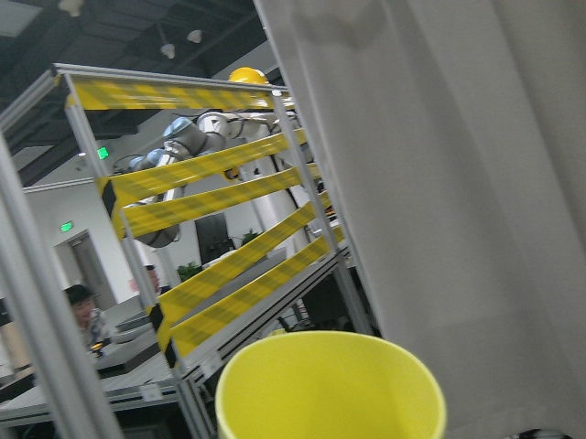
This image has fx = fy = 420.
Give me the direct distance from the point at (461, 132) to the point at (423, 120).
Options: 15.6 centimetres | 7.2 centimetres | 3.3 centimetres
7.2 centimetres
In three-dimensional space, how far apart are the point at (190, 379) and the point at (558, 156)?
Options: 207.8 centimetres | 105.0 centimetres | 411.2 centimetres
105.0 centimetres
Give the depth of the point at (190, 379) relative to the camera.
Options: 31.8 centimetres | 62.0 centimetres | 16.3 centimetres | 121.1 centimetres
121.1 centimetres
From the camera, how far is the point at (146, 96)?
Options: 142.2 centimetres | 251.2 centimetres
142.2 centimetres
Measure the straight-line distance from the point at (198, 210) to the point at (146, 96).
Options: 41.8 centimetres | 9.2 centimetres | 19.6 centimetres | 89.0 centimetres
41.8 centimetres
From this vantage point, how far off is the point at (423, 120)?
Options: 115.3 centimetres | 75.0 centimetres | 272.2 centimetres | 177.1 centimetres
75.0 centimetres
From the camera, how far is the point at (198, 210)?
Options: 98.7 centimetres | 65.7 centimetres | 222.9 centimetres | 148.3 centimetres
148.3 centimetres
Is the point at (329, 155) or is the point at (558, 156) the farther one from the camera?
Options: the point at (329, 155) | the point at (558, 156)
the point at (329, 155)
